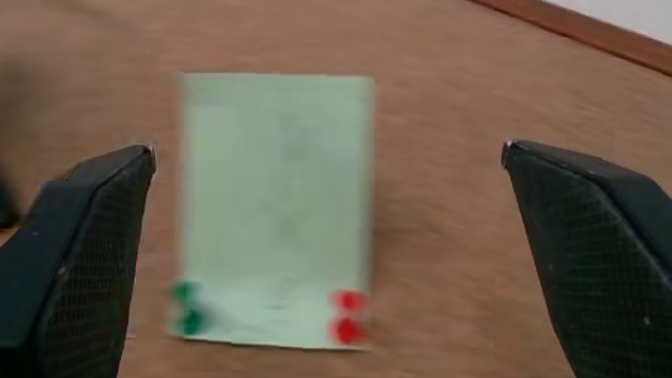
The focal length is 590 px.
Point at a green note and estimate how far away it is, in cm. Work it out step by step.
Position in the image: (277, 145)
Endpoints: (269, 344), (281, 75)
Apparent size = sqrt((281 - 269)^2 + (344 - 75)^2) = 269 px
Physical size ≈ 7.0 cm
Depth = focal length * physical size / apparent size = 590 * 7.0 / 269 = 15.4 cm
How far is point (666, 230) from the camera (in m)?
0.067
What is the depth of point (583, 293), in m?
0.078
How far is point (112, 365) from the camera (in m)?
0.078
